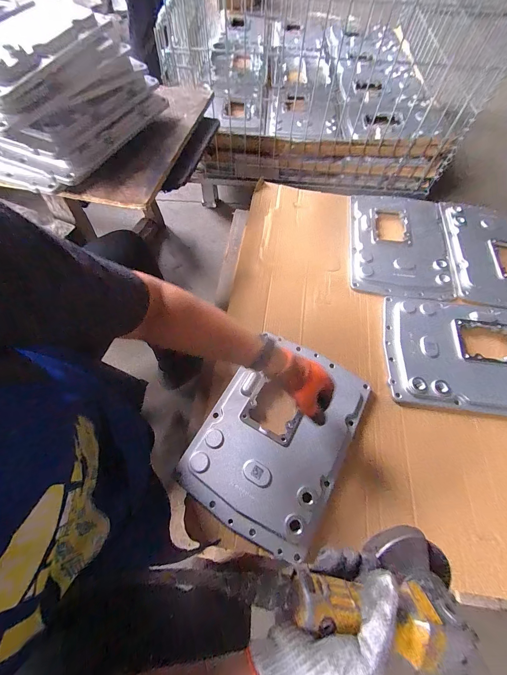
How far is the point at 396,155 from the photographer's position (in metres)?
1.042

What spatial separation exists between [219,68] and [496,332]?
1562mm

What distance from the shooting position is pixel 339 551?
28.7 centimetres

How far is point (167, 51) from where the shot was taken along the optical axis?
84.0 centimetres

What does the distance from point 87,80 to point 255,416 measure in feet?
2.442

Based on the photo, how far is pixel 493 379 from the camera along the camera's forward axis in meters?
0.623

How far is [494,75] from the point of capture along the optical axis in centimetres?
80.9

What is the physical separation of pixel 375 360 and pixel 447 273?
1.140ft

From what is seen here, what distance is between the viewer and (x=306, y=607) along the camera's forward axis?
0.239m

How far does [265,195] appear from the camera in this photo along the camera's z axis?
0.892 m

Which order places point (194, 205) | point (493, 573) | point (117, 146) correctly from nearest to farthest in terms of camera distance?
point (493, 573), point (117, 146), point (194, 205)

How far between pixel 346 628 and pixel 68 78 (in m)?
0.882

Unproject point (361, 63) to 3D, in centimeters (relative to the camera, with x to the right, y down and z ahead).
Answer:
(51.2, -129.5, 128.5)

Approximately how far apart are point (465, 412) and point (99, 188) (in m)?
0.938

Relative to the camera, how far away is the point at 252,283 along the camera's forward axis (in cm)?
78.7

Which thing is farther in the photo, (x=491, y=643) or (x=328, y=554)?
(x=491, y=643)

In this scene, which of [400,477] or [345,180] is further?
[345,180]

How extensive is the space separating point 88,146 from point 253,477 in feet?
2.386

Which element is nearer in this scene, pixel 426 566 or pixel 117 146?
pixel 426 566

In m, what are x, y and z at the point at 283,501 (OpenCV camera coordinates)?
(0.056, 0.303, 0.501)

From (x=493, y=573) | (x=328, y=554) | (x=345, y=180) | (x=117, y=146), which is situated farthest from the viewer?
(x=345, y=180)

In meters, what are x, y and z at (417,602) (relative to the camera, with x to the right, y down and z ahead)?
(0.154, 0.250, 0.256)

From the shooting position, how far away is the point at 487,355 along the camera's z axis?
0.650 metres
